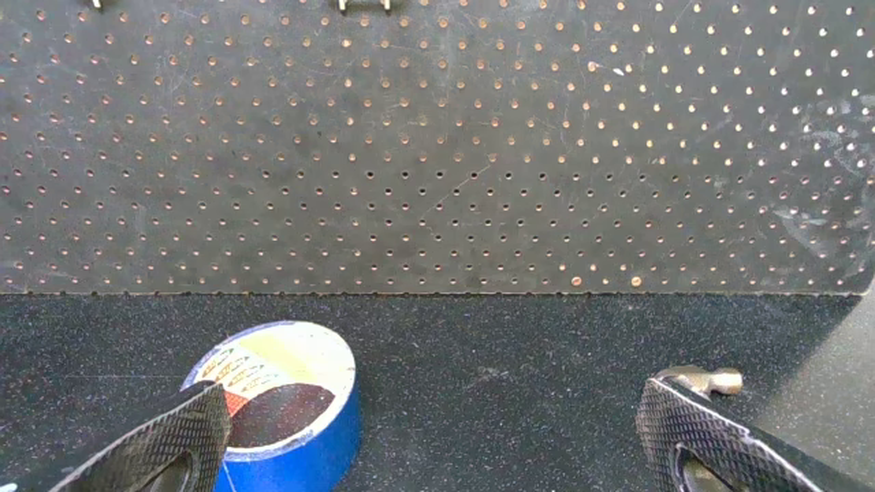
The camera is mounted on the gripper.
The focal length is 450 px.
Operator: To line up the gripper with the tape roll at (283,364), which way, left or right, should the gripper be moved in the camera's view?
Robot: Left.
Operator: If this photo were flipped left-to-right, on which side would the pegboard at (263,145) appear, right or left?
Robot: Right.
